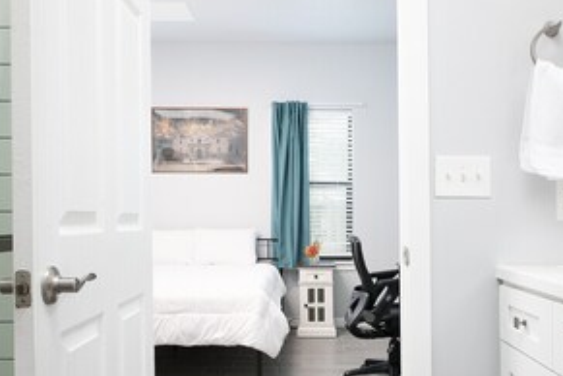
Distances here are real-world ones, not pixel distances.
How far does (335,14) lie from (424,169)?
3310 mm

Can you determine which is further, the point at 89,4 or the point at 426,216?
the point at 426,216

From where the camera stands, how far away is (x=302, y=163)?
5.32 meters

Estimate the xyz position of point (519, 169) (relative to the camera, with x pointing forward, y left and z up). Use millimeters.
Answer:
(1651, -717, 52)

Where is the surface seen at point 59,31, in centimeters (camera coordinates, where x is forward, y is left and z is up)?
(106, 40, 28)

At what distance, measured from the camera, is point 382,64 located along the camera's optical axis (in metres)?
5.44

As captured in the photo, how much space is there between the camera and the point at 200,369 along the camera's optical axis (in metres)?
3.83

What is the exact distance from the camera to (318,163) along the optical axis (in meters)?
5.48

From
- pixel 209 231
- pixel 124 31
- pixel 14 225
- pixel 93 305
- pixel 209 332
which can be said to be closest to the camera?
pixel 14 225

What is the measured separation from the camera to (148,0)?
67.6 inches

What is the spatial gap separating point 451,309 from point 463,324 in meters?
0.06

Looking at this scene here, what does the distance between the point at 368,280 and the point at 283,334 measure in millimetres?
652

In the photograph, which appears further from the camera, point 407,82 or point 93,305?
point 407,82

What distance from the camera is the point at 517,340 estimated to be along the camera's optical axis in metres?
1.47

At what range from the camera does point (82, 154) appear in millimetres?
1145

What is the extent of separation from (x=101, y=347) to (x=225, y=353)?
3.13 m

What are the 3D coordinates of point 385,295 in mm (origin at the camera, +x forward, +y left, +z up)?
(3284, -630, -648)

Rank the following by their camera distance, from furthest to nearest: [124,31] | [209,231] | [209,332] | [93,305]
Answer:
1. [209,231]
2. [209,332]
3. [124,31]
4. [93,305]

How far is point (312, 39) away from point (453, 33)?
150 inches

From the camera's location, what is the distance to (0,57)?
115 centimetres

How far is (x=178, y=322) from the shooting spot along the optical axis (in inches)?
133

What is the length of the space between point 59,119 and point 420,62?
41.0 inches

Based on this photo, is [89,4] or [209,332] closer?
[89,4]
